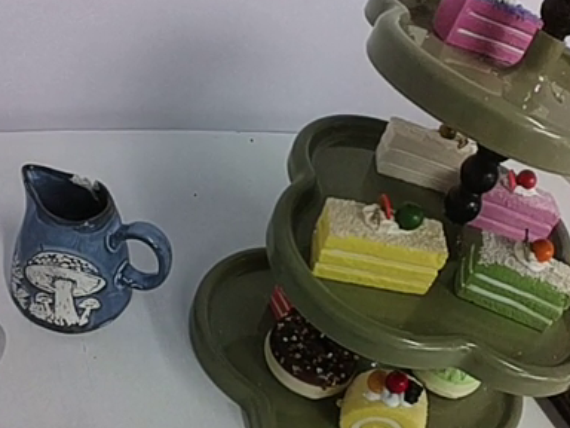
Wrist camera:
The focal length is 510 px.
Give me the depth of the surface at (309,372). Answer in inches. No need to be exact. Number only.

13

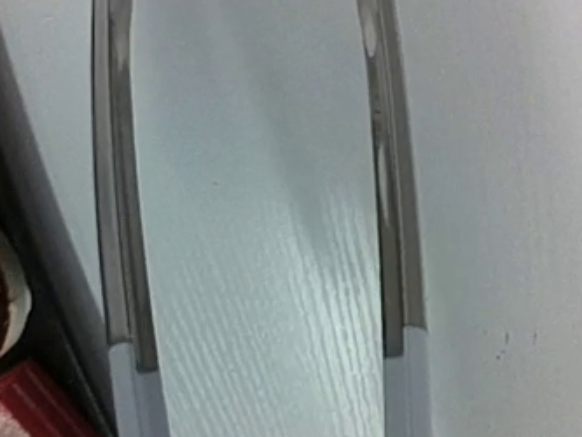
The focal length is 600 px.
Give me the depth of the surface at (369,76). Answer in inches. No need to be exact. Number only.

7

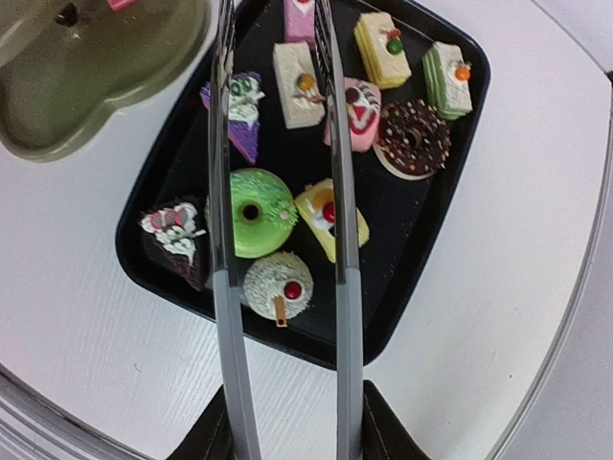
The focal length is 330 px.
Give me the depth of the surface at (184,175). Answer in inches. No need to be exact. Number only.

10

